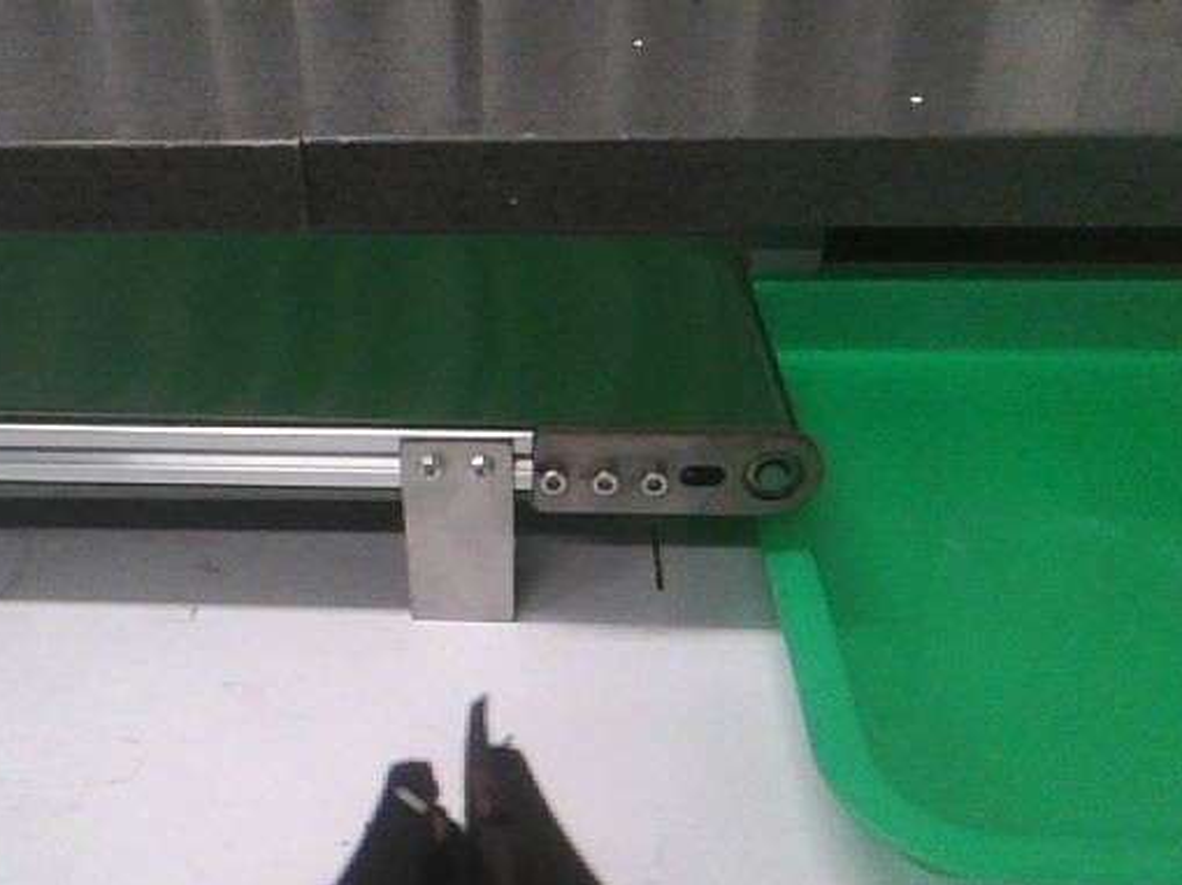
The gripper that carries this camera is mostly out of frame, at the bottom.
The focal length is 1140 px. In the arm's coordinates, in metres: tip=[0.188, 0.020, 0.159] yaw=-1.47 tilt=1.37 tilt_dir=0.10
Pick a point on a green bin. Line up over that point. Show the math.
Green bin: pixel (1004, 605)
Spot straight below the gripper: below the image
Gap right in the image ≈ 0.171 m
Gap up in the image ≈ 0.218 m
Image right, in the arm's axes = (cos(yaw), sin(yaw)) = (cos(-1.47), sin(-1.47)) = (0.101, -0.995)
Image up, in the arm's axes = (-sin(yaw), cos(yaw)) = (0.995, 0.101)
Move = gap right × image right + gap up × image up = 0.171 × (0.101, -0.995) + 0.218 × (0.995, 0.101) = (0.234, -0.148) m
Goal = tip + move = (0.188, 0.020) + (0.234, -0.148) = (0.422, -0.128) m
Distance to move = √(0.234² + (-0.148)²) = 0.277 m
Already lined up (within 0.02 m)? 0.277 ≥ 0.02, so no
